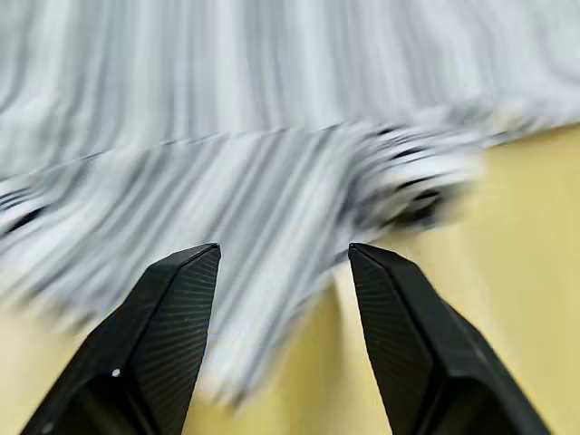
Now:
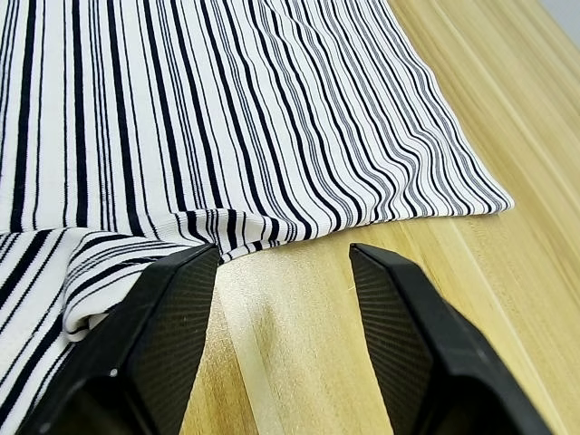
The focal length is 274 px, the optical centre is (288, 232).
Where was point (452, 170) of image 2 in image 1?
out of view
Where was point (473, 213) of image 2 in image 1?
out of view
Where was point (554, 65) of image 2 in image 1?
out of view
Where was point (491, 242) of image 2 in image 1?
out of view
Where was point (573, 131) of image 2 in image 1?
out of view
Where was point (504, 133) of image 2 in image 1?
out of view
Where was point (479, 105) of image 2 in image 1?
out of view
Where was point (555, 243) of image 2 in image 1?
out of view
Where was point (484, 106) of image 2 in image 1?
out of view
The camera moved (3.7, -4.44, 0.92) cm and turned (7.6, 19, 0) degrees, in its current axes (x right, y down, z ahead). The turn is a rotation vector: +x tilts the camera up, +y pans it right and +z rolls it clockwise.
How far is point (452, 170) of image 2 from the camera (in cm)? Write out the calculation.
Match in image 1: out of view, so can't triangulate
Depth by eye ≈ 21.9 cm
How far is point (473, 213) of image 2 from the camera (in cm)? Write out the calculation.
Match in image 1: out of view, so can't triangulate
Depth by eye ≈ 20.8 cm
